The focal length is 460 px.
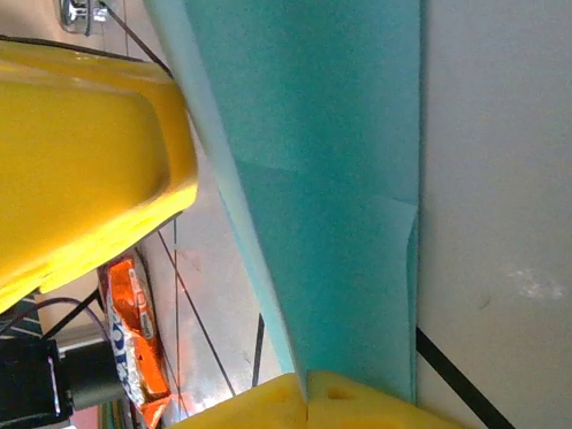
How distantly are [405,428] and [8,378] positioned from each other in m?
0.442

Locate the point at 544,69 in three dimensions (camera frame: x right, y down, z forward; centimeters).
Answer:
(2.9, -1.6, 5.0)

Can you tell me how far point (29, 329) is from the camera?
0.442 m

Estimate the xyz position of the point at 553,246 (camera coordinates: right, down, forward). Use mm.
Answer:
(31, 4, 51)

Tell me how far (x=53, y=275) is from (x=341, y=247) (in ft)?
0.178

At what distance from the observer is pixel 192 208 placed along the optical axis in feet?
0.632

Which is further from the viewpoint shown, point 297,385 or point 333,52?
point 297,385

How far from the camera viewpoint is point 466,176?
6.1 centimetres

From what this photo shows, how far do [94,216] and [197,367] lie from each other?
7.27 inches

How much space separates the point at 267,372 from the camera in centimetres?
14.0

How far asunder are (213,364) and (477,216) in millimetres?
166

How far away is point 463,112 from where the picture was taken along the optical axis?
0.060 meters

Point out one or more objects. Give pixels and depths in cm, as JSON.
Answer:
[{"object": "paper", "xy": [329, 121], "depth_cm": 6.4}]

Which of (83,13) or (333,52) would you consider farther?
(83,13)

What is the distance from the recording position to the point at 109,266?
0.310m

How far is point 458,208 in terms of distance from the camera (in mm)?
63

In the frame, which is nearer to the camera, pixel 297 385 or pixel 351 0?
pixel 351 0

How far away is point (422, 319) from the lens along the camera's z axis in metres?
0.073
